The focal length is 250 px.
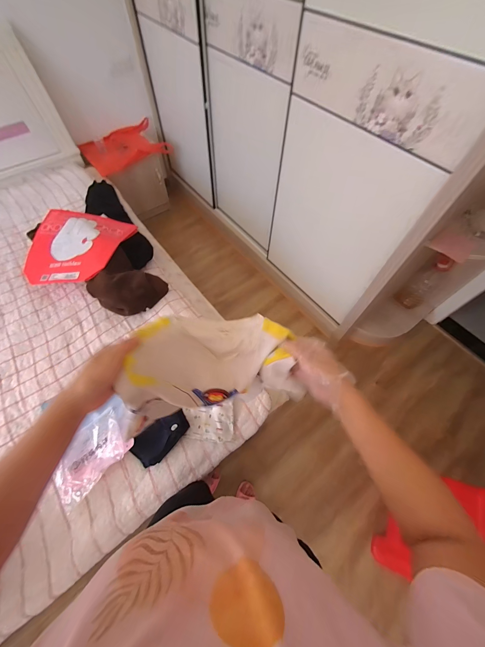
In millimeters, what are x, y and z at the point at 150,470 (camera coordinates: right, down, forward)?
(-297, 474, 809)

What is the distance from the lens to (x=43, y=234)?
121.6 centimetres

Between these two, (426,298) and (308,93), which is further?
(426,298)

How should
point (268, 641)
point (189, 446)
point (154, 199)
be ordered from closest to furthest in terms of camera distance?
point (268, 641), point (189, 446), point (154, 199)

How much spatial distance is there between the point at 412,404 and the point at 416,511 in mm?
1276

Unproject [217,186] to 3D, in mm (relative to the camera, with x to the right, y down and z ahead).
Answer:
(-178, -994, 1808)

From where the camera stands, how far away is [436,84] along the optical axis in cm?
61.9

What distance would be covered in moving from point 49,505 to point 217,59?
1963 millimetres

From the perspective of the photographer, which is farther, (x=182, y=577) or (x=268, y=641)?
(x=182, y=577)

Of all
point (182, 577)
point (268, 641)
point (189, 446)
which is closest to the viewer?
point (268, 641)

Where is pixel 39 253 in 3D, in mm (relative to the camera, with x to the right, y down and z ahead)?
(-961, -330, 1180)

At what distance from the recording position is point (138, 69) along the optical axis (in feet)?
5.706

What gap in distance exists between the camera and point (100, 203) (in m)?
1.505

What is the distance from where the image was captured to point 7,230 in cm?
138.3

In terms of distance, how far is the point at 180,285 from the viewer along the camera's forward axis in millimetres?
1196

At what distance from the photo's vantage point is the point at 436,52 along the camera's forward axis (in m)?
0.594

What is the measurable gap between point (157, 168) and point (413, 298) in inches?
78.00

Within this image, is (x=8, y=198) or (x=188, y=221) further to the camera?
(x=188, y=221)

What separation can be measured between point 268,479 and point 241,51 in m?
1.929

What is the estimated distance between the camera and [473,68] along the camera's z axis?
0.555 metres

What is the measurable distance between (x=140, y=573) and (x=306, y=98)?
1307 millimetres

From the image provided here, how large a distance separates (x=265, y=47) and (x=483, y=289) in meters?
1.483

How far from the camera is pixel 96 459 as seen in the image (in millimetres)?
805
